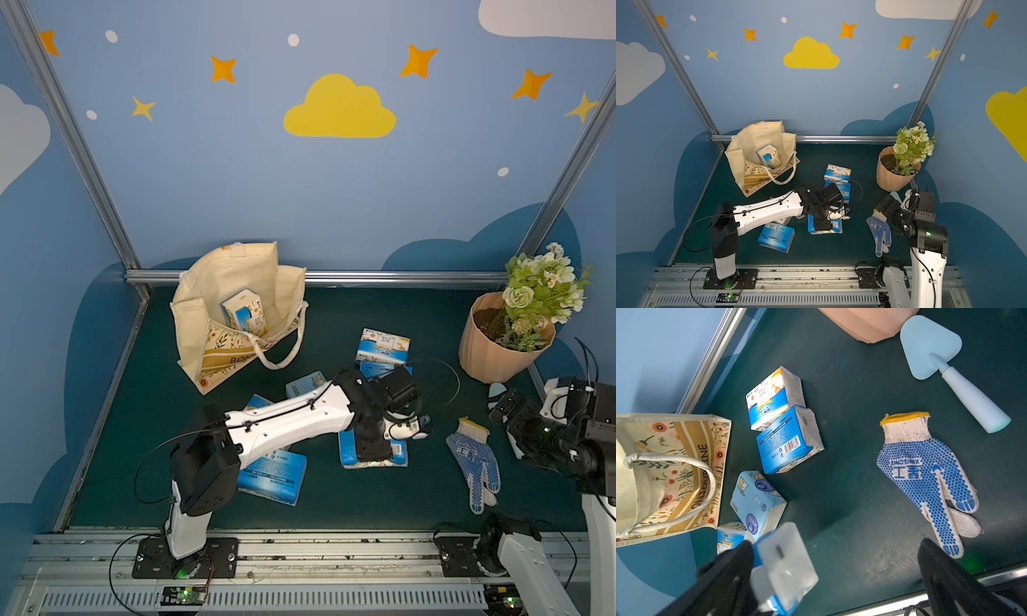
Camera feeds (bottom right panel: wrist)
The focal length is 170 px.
Estimate the distance between the camera and the canvas bag at [654, 473]. (in centimeters) Digits only.
41.7
What's the distance to the spot at [791, 355] from the camera position (centimeters)? Digits only.
43.2
Relative to the camera, is the spot at [920, 375] nearer than the spot at [946, 565]? Reply YES or NO.
NO
Camera-to-spot at [991, 509] range (centimeters)? Digits only.
22.5
checking depth order, the spot at [1019, 422] or the spot at [677, 551] nearer the camera?
spot at [1019, 422]
